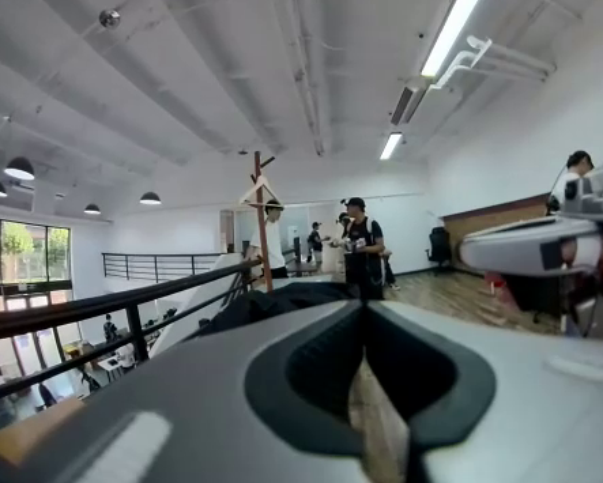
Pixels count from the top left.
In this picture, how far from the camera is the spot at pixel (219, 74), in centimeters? 240.3 centimeters
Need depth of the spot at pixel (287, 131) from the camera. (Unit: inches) 171.4 inches
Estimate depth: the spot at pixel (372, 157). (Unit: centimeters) 502.8 centimeters
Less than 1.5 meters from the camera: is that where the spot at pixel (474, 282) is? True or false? false
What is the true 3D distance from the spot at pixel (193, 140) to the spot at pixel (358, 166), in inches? 169.0 inches
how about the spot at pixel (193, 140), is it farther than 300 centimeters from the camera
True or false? true
